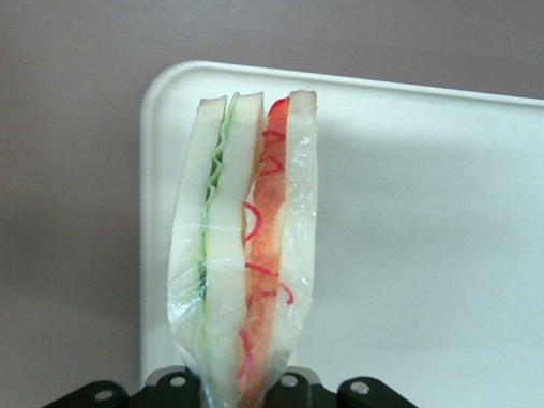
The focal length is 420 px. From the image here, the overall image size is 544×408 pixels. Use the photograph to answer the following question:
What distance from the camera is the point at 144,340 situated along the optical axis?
0.295 m

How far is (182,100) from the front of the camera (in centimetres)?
24.4

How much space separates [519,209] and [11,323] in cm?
35.7

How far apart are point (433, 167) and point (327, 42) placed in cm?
10.0

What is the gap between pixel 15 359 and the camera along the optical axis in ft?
0.990

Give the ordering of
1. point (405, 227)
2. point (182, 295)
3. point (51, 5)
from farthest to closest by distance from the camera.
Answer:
point (405, 227) → point (51, 5) → point (182, 295)

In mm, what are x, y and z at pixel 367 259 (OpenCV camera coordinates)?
(64, 37, 276)

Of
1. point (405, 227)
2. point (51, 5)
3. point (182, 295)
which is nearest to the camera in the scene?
point (182, 295)

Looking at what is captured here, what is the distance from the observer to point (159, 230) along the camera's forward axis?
267mm

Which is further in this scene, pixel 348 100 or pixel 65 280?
pixel 65 280

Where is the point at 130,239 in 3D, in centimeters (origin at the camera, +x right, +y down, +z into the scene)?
(-9.4, 2.3, 27.3)

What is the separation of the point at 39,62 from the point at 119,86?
4.7cm

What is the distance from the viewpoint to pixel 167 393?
0.361ft

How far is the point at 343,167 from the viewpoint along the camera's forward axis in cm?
25.8

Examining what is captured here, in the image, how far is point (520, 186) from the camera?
0.262 metres

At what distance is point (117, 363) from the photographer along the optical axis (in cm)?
30.3

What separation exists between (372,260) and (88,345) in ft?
0.696

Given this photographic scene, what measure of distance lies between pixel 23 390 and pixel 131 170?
0.655ft

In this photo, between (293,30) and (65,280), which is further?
(65,280)

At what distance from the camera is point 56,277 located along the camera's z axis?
0.281 meters

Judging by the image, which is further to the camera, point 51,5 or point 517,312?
point 517,312

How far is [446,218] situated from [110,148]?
21.6 cm

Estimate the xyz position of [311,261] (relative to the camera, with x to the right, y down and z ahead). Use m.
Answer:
(0.012, 0.018, 0.127)
